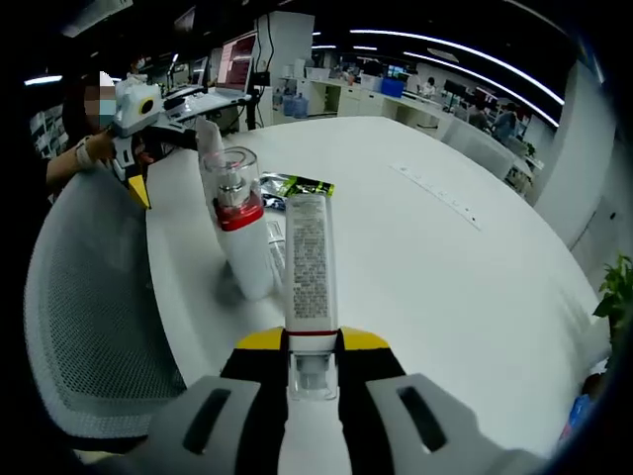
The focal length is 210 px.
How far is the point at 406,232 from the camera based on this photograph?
0.33 m

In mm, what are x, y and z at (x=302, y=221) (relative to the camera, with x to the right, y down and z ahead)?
(-7, -9, 121)

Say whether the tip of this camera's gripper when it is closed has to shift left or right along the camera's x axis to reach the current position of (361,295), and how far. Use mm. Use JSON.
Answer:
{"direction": "right", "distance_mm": 47}

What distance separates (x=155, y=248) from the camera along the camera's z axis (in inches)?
10.41

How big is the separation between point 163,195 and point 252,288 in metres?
0.34

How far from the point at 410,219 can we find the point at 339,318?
0.24 m

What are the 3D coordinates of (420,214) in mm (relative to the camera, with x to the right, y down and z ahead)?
(209, -44, 370)

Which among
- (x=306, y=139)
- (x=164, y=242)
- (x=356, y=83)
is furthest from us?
(x=356, y=83)

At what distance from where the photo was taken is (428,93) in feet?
12.25

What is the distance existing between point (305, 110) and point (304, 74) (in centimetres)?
76.3

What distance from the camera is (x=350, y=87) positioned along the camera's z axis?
2.35m

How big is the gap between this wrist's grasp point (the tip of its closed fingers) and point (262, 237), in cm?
8.9

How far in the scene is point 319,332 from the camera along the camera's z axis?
0.10 m

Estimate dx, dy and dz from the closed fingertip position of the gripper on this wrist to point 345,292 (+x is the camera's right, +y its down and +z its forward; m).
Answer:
(0.027, 0.013, 0.119)

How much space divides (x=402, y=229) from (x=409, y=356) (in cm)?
21.3

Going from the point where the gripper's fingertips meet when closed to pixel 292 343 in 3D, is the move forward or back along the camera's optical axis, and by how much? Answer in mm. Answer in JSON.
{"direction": "back", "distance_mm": 30}

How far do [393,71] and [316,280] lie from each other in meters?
6.20

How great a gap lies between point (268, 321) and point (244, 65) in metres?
0.71

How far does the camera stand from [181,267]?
0.25m

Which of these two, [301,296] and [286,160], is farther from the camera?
[286,160]

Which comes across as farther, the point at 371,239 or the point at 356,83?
the point at 356,83

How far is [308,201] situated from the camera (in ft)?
0.41

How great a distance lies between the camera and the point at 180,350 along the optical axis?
17.1 cm

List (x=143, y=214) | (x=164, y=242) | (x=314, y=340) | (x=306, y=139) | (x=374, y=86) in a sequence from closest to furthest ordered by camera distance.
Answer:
1. (x=314, y=340)
2. (x=164, y=242)
3. (x=143, y=214)
4. (x=306, y=139)
5. (x=374, y=86)

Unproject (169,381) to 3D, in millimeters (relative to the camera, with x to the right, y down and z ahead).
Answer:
(-157, 157, 143)

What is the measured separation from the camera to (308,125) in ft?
2.33
